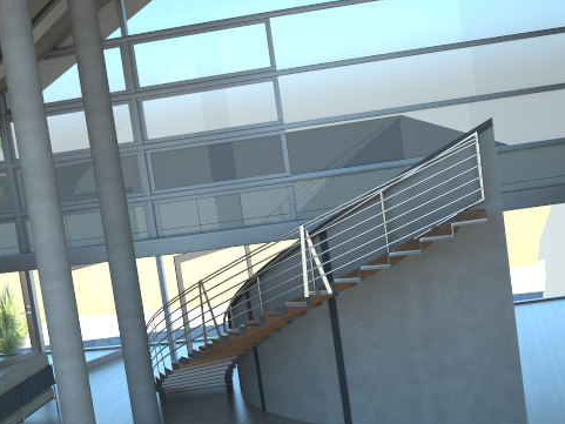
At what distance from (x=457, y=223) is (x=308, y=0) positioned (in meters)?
7.43

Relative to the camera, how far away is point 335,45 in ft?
57.0

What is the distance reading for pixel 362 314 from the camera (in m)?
12.8

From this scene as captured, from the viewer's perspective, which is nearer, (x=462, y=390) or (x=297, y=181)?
(x=462, y=390)

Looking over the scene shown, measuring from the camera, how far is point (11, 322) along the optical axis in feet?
66.3

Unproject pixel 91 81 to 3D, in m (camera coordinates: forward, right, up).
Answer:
(13.77, -2.55, 1.73)

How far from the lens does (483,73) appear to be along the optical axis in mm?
17379

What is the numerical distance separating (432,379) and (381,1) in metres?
7.25

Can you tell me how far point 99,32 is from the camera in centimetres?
1385

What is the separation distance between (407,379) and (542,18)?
7.49m

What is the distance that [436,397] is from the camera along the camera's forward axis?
41.0 feet

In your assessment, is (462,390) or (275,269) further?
(275,269)

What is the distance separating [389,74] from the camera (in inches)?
685

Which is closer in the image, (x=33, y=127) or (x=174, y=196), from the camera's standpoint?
(x=33, y=127)

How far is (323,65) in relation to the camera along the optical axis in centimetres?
1737

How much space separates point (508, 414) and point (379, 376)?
156 cm

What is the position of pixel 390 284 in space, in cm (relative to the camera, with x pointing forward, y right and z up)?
(1255, 129, -87)

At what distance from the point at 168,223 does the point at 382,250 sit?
629 cm

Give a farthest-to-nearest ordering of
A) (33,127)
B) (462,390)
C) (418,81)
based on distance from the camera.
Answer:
(418,81) > (462,390) > (33,127)

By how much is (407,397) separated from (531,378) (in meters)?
2.57

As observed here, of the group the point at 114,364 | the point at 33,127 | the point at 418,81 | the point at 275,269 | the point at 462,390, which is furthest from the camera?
the point at 114,364

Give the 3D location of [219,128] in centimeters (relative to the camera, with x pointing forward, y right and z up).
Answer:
(1768, -108, 141)

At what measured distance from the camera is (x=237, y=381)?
16.4m
